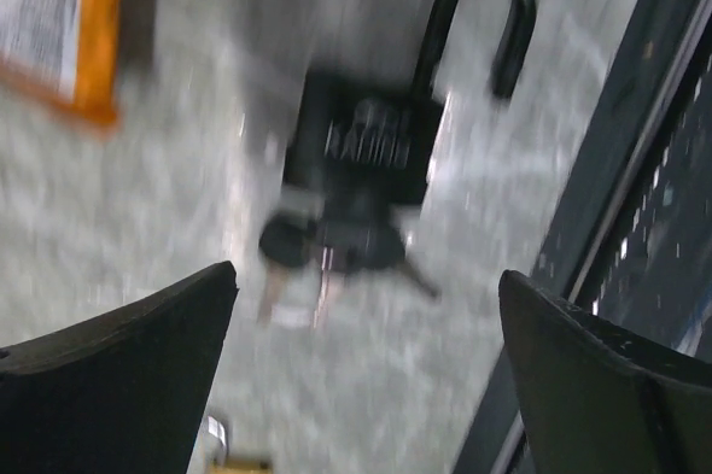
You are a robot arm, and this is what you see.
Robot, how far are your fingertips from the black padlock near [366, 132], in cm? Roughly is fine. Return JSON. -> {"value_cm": 5}
